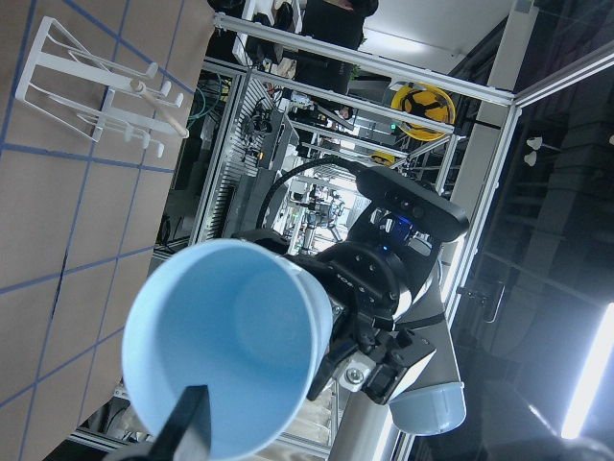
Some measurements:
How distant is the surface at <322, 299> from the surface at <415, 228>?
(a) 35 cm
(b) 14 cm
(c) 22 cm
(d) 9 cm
b
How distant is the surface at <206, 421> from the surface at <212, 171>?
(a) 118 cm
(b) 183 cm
b
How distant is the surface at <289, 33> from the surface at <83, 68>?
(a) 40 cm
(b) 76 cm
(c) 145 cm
b
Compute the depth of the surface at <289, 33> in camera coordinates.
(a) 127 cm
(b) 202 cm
a
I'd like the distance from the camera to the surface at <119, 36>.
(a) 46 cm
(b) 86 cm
b
